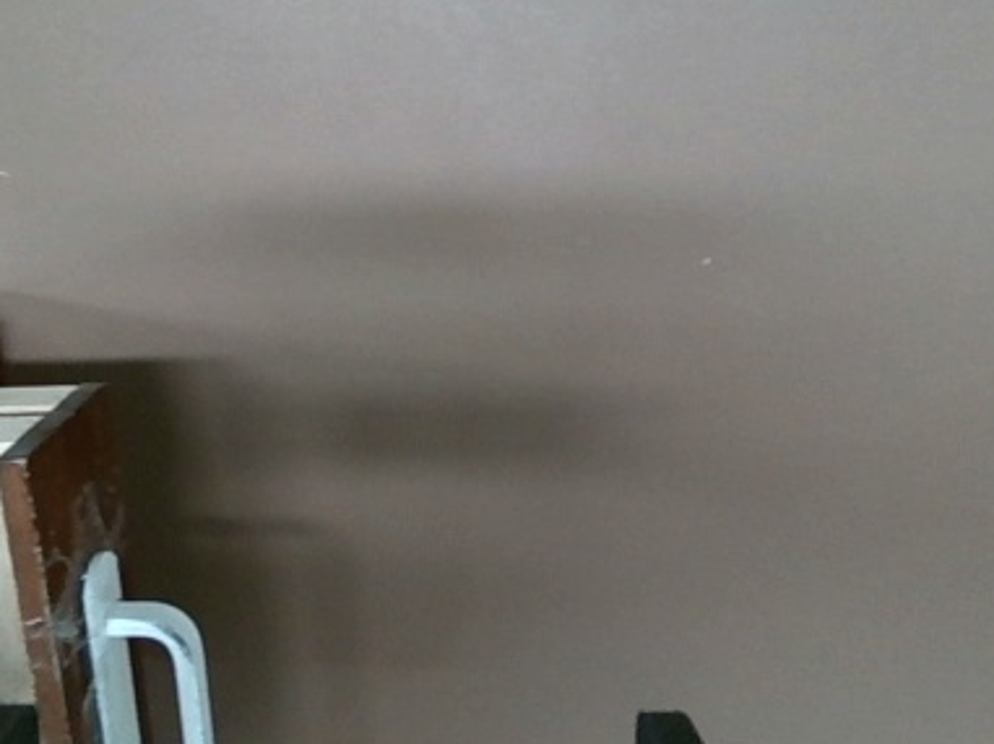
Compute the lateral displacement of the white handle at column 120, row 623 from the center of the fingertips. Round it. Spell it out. Nine centimetres to the left.
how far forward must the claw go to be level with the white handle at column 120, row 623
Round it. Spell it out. Nineteen centimetres.
